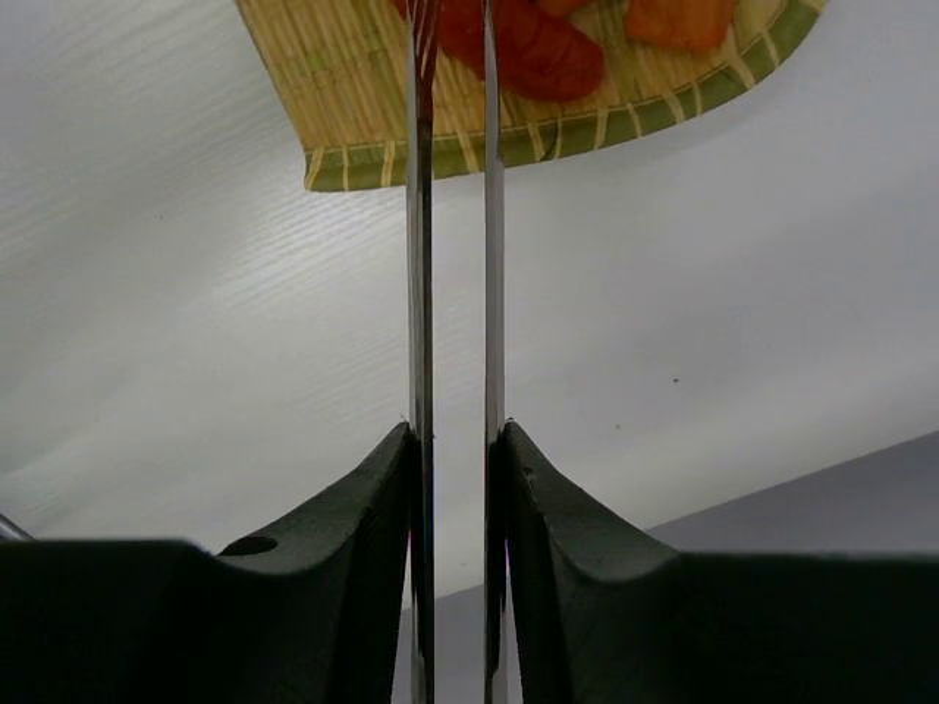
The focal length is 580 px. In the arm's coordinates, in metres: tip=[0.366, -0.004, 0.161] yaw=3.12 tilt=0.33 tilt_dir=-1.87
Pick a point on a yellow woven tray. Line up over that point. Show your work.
Yellow woven tray: at (330, 52)
Where the gripper would land: (429, 240)
Error right in the image ≈ -0.036 m
Error up in the image ≈ 0.080 m
Image right, in the arm's axes = (cos(yaw), sin(yaw)) = (cos(3.12), sin(3.12)) = (-1.000, 0.022)
Image up, in the arm's axes = (-sin(yaw), cos(yaw)) = (-0.022, -1.000)
Move = error right · image right + error up · image up = -0.036 · (-1.000, 0.022) + 0.080 · (-0.022, -1.000) = (0.034, -0.081) m
Target = tip + move = (0.366, -0.004) + (0.034, -0.081) = (0.400, -0.085) m
Length of the move = √(0.034² + (-0.081)²) = 0.088 m
Lined up to begin with (within 0.02 m)? 0.088 ≥ 0.02, so no
